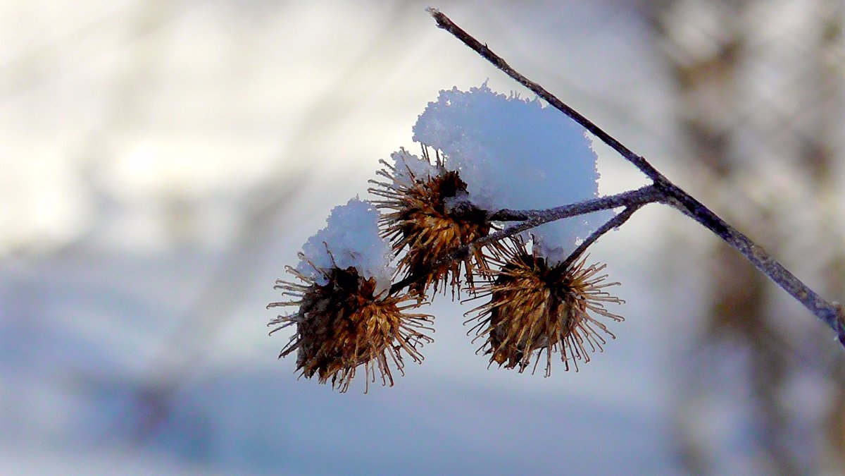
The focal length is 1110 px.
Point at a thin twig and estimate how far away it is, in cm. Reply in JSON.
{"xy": [541, 218], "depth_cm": 15.3}
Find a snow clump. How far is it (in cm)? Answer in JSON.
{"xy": [516, 159], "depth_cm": 17.7}
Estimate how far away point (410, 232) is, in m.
0.173
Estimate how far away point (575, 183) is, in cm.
17.5
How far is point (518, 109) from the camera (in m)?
0.181
